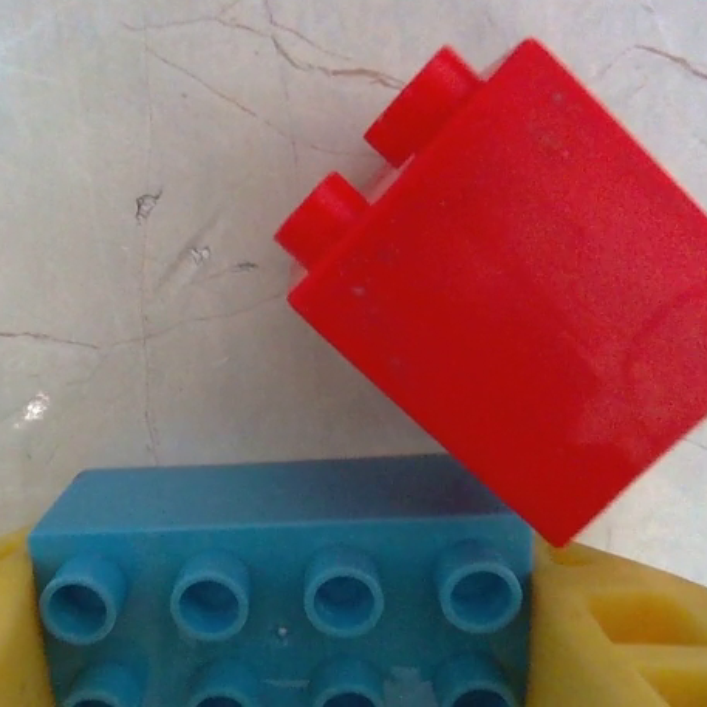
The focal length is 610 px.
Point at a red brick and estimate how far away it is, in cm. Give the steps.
Pixel: (554, 290)
Edges: (370, 128), (679, 438)
Size in pixels = √((679 - 370)² + (438 - 128)²) = 438 px
Physical size ≈ 4.3 cm
Distance = focal length · physical size / size in pixels = 610 · 4.3 / 438 = 6.0 cm
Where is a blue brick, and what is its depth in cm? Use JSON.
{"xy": [276, 522], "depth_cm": 7.4}
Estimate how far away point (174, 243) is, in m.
0.09
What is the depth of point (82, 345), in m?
0.09
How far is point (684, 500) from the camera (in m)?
0.09
